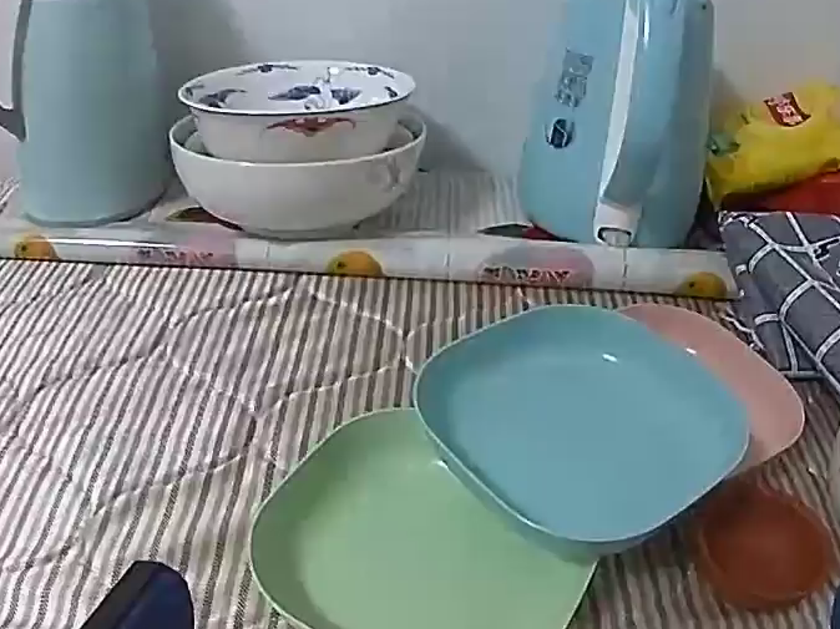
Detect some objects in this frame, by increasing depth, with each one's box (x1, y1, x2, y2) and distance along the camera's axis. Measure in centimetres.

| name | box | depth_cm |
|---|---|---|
| small brown bowl | [693, 478, 835, 612] | 35.9 |
| blue square plate | [414, 305, 749, 553] | 37.2 |
| pink plate | [622, 304, 804, 472] | 43.2 |
| white bowl | [169, 115, 426, 238] | 48.4 |
| white bowl | [178, 60, 415, 163] | 59.9 |

